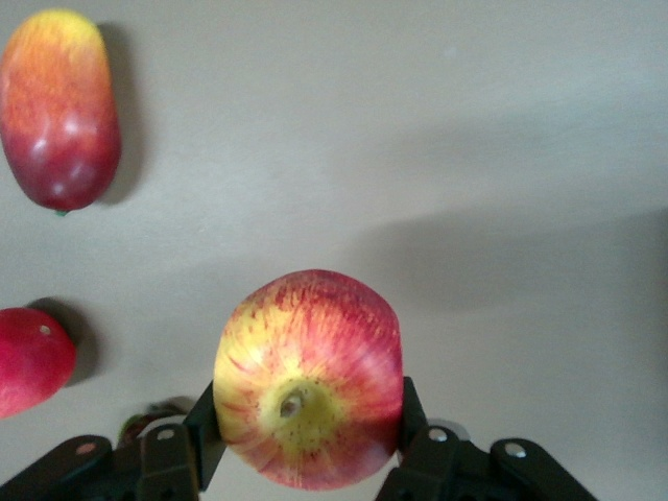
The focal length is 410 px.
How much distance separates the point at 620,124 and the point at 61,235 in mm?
405

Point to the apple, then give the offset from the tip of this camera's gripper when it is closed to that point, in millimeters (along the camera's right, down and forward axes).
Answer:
(308, 377), offset (2, -26, -43)

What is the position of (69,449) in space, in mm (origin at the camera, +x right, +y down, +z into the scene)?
(-68, 50, 102)

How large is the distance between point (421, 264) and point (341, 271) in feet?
0.19

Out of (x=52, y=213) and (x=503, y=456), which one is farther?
(x=52, y=213)

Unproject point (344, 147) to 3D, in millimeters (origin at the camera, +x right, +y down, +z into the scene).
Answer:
(5, -74, 278)

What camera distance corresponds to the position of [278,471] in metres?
0.13

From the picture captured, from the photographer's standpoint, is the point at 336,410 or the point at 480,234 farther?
the point at 480,234

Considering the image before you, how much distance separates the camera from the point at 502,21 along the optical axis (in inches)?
10.09

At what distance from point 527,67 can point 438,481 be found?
26.4 centimetres

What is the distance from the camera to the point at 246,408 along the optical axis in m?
0.12

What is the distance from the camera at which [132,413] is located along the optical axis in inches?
13.03

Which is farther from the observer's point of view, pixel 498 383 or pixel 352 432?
pixel 498 383

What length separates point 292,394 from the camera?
12.3 centimetres

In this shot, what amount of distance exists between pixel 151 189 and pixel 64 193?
55 mm

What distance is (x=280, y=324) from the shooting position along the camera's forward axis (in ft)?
0.40

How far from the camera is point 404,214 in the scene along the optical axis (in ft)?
0.93

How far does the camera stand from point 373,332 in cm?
12.6
